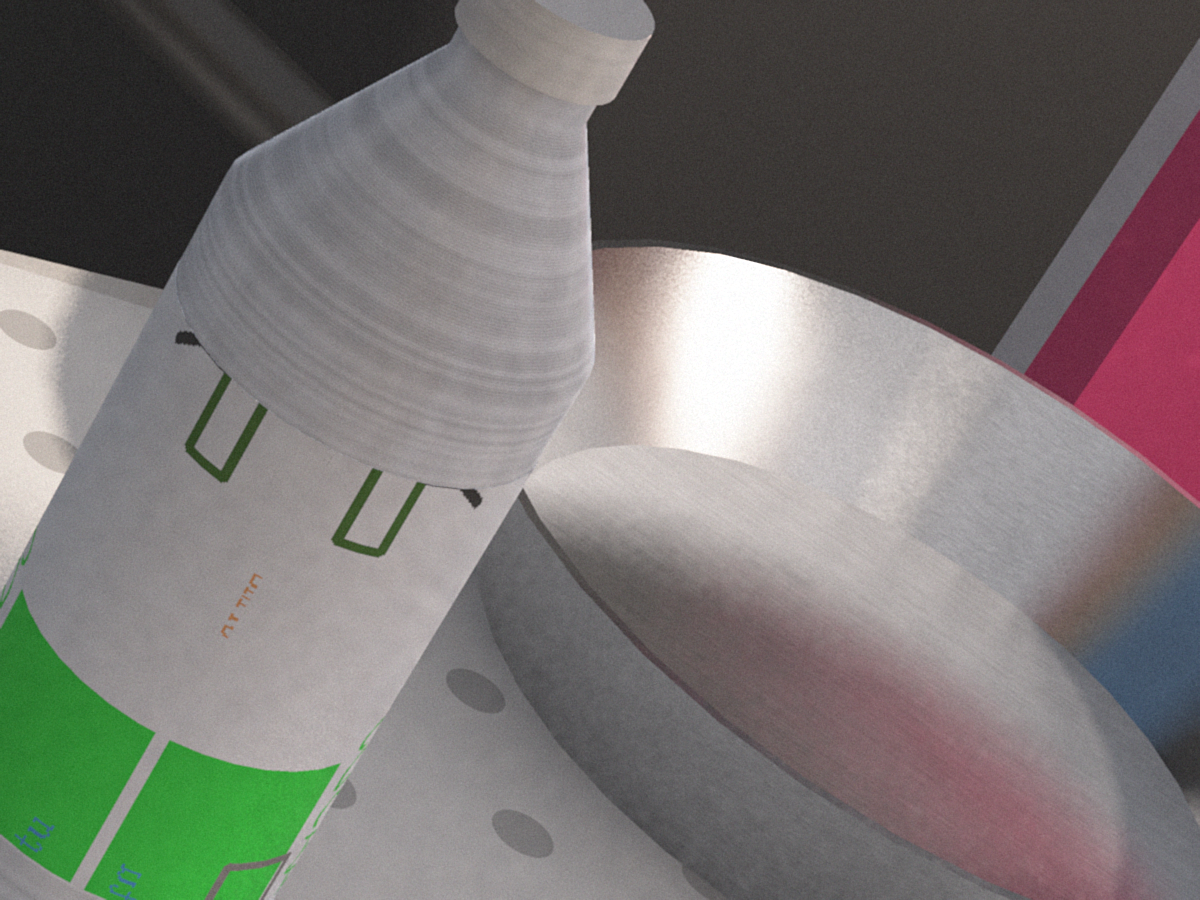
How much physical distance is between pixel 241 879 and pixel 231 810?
0.019 metres

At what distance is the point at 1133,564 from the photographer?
3.284 feet

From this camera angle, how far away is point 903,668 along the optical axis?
0.950 meters

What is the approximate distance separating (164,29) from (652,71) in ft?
1.354

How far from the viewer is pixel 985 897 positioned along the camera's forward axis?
805 millimetres

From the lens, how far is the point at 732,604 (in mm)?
934

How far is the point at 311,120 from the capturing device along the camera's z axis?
26.88 inches

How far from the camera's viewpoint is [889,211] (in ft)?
4.530

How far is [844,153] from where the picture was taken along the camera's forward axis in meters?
1.358

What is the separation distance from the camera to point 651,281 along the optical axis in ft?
3.178

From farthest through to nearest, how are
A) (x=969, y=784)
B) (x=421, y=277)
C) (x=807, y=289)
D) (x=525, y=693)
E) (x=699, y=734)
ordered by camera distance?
(x=807, y=289)
(x=969, y=784)
(x=525, y=693)
(x=699, y=734)
(x=421, y=277)

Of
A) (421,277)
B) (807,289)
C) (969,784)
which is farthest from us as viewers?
(807,289)

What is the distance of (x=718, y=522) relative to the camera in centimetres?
96.3

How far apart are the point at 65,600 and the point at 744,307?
0.322 metres

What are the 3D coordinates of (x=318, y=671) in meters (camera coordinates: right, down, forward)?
(-0.048, 0.037, 0.692)

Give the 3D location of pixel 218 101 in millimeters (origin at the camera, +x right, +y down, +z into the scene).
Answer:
(-85, -78, 916)

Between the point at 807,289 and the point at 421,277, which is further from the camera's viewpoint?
the point at 807,289

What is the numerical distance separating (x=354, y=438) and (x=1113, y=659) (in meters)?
0.371

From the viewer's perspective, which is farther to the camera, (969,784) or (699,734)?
(969,784)

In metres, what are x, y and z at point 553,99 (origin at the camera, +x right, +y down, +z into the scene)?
(-0.008, -0.057, 0.661)

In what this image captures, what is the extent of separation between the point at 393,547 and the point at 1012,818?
0.912 ft

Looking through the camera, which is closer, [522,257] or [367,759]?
[522,257]

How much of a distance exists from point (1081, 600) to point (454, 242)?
1.233 ft
